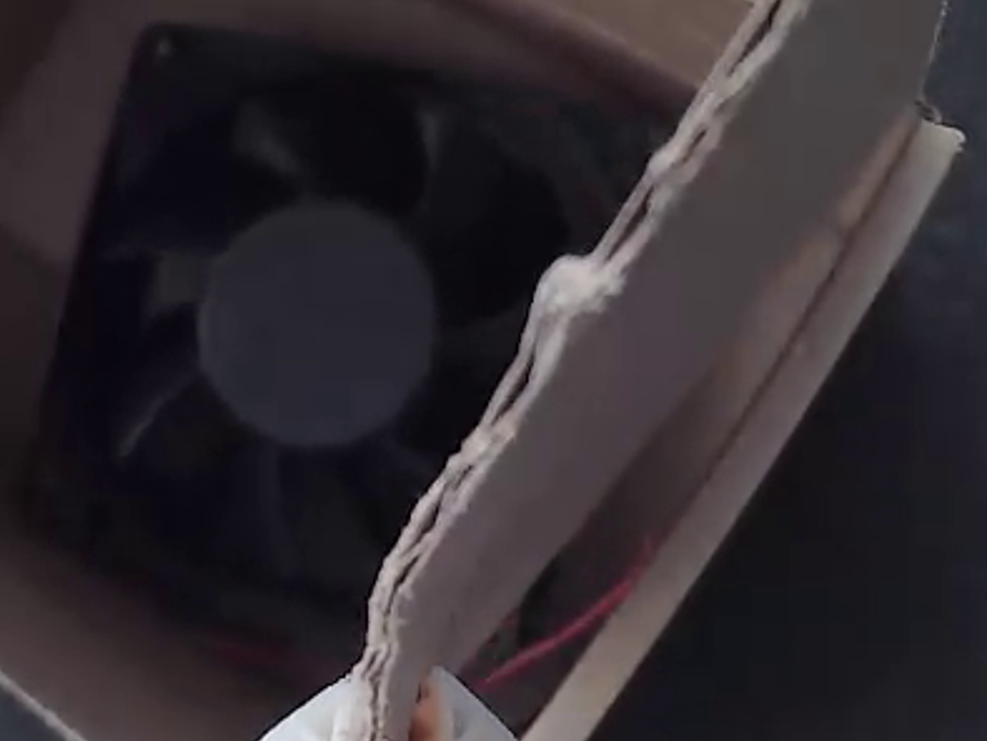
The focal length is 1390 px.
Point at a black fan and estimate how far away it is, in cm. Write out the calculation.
Pixel: (321, 249)
Edge pixels: (126, 542), (423, 75)
Size in pixels = √((423 - 126)² + (542 - 75)²) = 553 px
Physical size ≈ 9.6 cm
Depth = focal length × physical size / size in pixels = 1390 × 9.6 / 553 = 24.1 cm
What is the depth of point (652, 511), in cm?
23.9
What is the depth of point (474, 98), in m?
0.226
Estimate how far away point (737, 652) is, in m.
0.238
